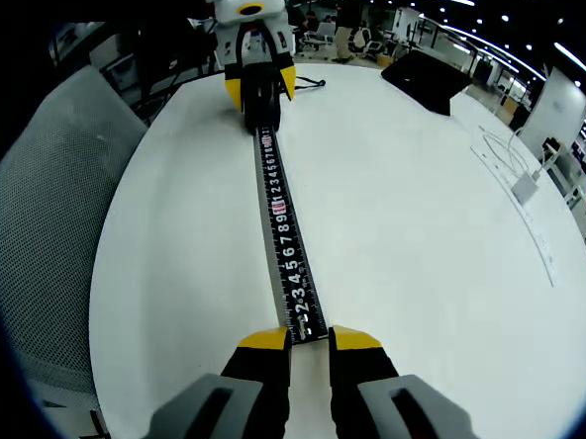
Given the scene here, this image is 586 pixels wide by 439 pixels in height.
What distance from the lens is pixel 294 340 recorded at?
109mm

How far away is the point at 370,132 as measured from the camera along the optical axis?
10.28 inches

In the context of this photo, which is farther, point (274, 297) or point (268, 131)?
point (268, 131)

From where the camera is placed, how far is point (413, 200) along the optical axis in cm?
19.2

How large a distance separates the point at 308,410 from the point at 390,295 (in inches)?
4.08

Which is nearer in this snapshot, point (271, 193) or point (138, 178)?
point (271, 193)

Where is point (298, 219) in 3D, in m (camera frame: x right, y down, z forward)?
(0.005, 0.000, 0.177)

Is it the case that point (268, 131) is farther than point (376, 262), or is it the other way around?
point (268, 131)

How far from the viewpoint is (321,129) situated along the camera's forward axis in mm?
260

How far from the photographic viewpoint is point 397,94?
38.0cm

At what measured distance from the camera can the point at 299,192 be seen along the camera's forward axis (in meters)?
0.195

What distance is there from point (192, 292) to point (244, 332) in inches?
1.99

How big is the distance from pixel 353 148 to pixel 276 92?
11.5cm

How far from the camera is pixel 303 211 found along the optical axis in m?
0.182

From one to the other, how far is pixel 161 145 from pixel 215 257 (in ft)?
0.712

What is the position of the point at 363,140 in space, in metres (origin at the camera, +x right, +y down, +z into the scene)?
(0.090, -0.103, 0.248)

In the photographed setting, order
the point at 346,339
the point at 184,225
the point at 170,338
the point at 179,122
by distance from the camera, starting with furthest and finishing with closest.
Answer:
the point at 179,122, the point at 184,225, the point at 170,338, the point at 346,339

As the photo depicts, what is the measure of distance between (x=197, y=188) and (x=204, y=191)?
0.034ft

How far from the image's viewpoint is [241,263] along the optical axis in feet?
0.507

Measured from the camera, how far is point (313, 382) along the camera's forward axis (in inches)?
4.12

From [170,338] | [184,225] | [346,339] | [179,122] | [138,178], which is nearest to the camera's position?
[346,339]

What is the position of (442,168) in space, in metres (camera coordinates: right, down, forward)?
(0.203, -0.073, 0.228)

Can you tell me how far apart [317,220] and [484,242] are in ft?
0.645
